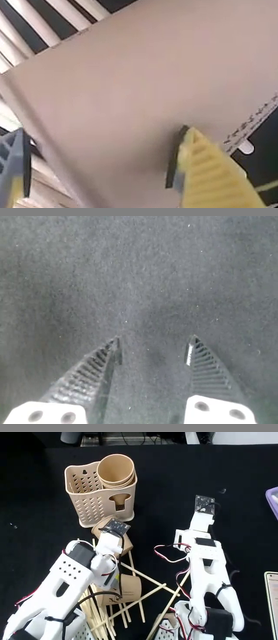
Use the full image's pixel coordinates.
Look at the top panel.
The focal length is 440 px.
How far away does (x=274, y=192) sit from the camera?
22.7cm

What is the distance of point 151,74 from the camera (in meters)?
0.136

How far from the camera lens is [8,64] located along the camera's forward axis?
17.3 centimetres

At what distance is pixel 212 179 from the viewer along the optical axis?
0.111 m

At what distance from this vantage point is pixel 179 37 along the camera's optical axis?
0.143 meters

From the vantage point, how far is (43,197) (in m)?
0.203

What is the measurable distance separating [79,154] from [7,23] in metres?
0.072

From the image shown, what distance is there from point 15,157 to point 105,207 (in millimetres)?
31

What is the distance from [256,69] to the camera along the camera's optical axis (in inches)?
6.10

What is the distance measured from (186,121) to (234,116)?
0.075 ft

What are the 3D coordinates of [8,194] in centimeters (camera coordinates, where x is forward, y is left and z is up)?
(10.3, 3.1, -2.2)

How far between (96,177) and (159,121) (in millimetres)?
25

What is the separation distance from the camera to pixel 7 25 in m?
0.167

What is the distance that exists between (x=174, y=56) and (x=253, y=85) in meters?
0.032

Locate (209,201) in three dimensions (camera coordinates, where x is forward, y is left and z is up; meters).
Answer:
(0.103, -0.015, -0.022)

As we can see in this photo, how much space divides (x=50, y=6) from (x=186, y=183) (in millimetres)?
94

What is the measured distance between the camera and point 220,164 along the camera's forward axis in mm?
116

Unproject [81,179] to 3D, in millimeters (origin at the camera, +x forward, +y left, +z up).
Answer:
(124, 16, -21)
